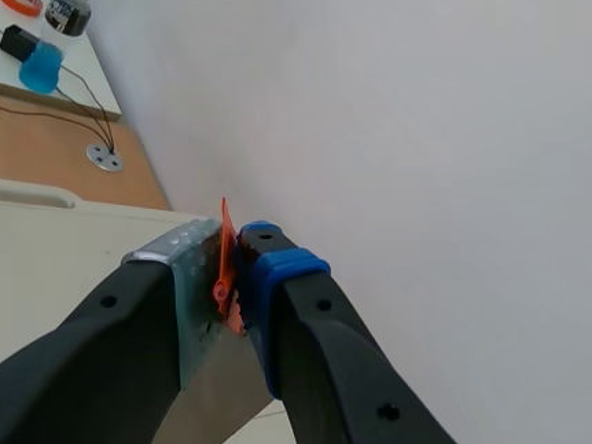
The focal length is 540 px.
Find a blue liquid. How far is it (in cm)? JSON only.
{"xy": [39, 73], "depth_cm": 99.4}
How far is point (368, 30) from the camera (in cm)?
75.1
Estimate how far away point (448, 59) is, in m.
0.67
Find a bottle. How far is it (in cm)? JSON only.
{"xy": [66, 15], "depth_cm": 92.0}
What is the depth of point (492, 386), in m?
0.61
